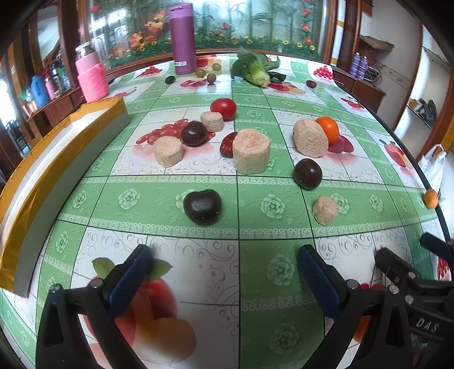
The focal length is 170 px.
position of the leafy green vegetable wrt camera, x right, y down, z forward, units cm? (6.3, -25.6, 28.4)
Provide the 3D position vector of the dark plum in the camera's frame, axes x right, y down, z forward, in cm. (-1.4, 0.7, 11.4)
